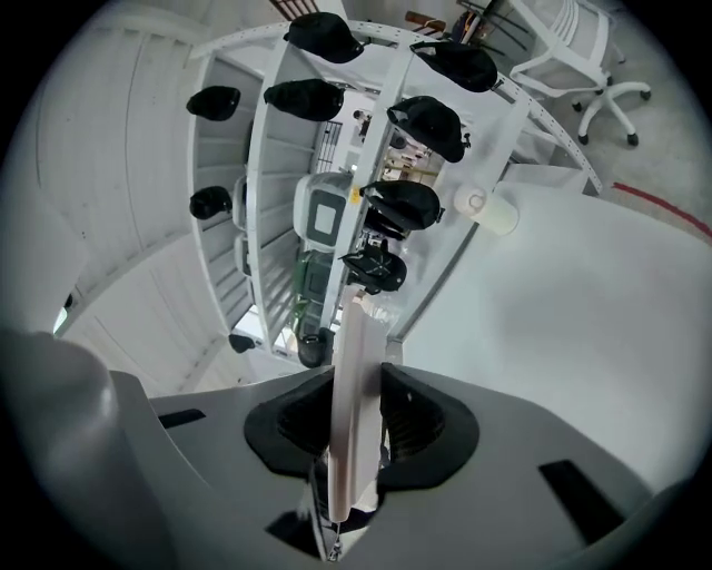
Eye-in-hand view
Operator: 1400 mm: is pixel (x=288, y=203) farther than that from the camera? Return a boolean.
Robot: false
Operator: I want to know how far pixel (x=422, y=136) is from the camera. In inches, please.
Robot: 13.8 in from the camera.
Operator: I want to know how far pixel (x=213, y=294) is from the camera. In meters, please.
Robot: Somewhere near 0.983 m.
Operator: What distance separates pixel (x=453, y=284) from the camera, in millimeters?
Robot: The camera is 456 mm from pixel (x=453, y=284).
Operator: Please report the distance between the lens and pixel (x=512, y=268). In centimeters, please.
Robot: The camera is 26.2 cm from pixel (x=512, y=268).
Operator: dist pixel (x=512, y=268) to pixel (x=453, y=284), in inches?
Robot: About 7.8 in apart.
